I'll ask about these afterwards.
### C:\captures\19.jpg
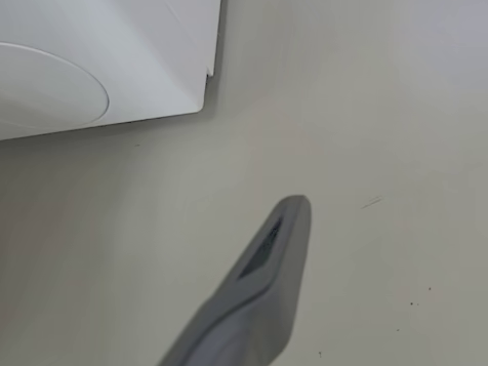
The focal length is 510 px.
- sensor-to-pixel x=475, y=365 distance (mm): 293
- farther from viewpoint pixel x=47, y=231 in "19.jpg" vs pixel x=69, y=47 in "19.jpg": pixel x=47, y=231 in "19.jpg"
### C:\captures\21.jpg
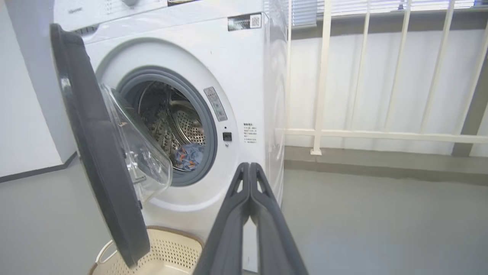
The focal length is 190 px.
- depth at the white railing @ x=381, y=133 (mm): 1038
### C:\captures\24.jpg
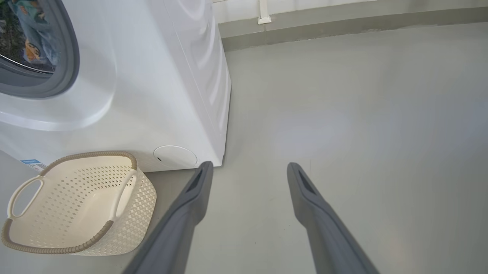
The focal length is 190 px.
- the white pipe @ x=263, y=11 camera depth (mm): 882
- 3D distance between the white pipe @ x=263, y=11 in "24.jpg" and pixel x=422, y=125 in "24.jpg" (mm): 792
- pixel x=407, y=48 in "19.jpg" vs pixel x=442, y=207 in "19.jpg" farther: pixel x=407, y=48 in "19.jpg"
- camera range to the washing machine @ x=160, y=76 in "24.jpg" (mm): 294
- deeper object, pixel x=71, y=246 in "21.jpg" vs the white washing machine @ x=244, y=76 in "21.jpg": pixel x=71, y=246 in "21.jpg"
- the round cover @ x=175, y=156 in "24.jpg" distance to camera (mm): 458
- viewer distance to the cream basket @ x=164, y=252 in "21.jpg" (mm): 610
